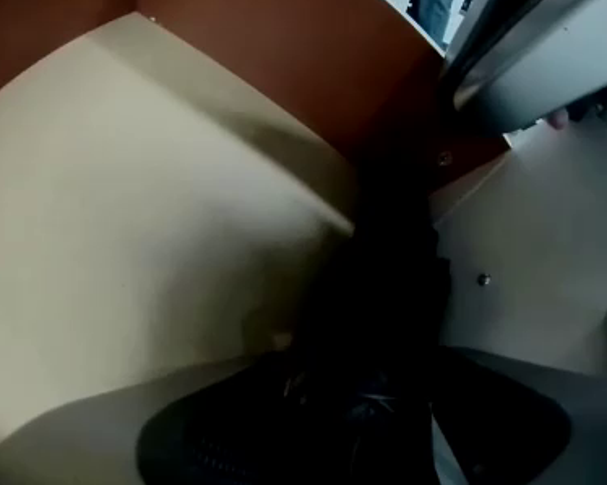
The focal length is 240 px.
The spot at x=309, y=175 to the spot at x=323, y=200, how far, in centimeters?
2.0 cm
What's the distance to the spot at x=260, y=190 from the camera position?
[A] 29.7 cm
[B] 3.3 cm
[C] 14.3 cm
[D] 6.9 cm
C
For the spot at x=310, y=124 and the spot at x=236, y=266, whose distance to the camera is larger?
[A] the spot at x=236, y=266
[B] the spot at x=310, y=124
B
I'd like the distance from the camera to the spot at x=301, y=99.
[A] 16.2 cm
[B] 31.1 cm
A
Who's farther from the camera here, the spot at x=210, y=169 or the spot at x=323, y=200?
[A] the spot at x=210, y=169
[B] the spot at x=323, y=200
B
